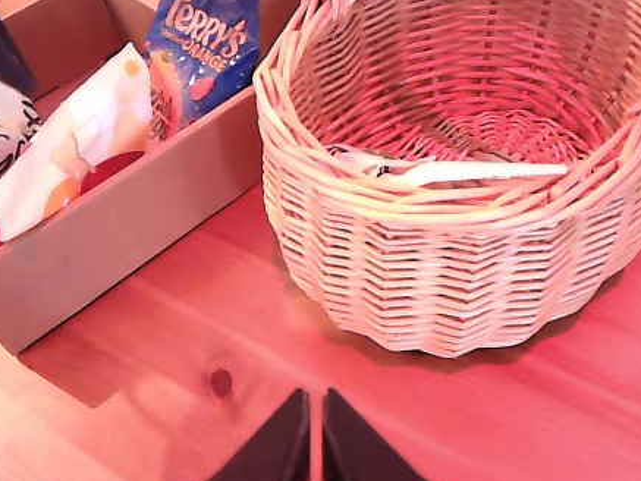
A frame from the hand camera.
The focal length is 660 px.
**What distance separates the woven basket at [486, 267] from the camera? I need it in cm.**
About 25.6 centimeters.

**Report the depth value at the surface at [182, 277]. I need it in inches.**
About 15.2 inches.

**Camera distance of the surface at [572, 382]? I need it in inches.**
About 12.4 inches.

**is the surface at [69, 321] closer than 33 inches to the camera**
Yes.

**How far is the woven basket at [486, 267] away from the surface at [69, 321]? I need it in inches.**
About 9.5 inches.

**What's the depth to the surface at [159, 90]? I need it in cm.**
About 41.3 centimeters.

